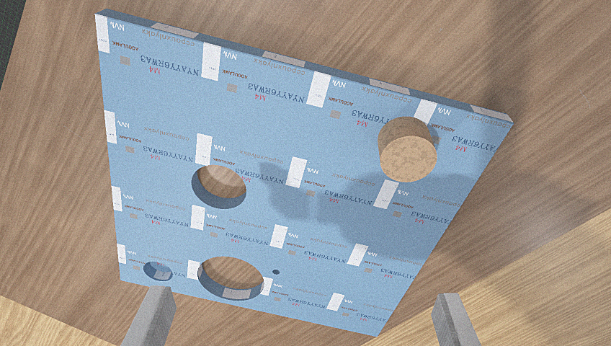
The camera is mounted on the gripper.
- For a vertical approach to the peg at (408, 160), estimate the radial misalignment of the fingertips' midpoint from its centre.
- ~1.7 inches
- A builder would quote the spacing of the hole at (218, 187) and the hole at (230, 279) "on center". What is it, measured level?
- ~3.3 inches
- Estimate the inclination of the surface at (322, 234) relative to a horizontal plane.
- ~0 degrees
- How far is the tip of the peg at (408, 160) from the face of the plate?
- ~0.8 inches
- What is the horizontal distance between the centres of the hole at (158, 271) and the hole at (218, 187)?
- ~3.8 inches
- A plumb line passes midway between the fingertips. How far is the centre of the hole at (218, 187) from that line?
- ~2.5 inches
